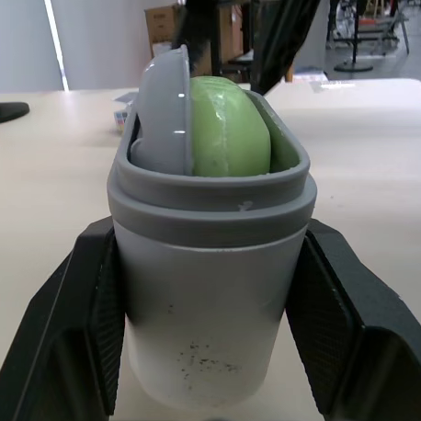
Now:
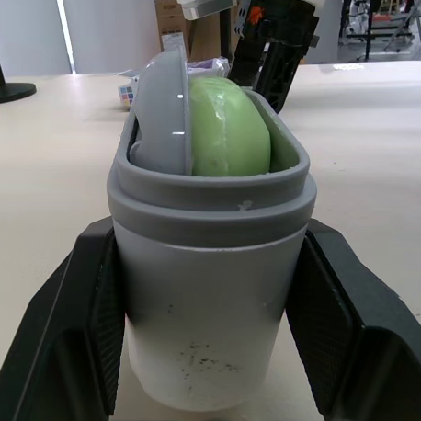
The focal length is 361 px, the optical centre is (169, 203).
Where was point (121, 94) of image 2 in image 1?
[117, 119]
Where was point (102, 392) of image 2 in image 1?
on the gripper
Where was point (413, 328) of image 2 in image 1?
on the gripper
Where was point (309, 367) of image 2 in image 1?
on the gripper
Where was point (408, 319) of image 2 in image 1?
on the gripper
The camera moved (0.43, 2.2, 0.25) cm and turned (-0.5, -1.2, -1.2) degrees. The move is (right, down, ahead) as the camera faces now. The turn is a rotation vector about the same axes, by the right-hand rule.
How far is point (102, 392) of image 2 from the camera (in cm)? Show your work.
Same point in image 1: it moves with the camera, so can't triangulate
Depth by eye: about 6.7 cm
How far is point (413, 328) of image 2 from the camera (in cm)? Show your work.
Same point in image 1: it moves with the camera, so can't triangulate
Depth by eye: about 5.9 cm
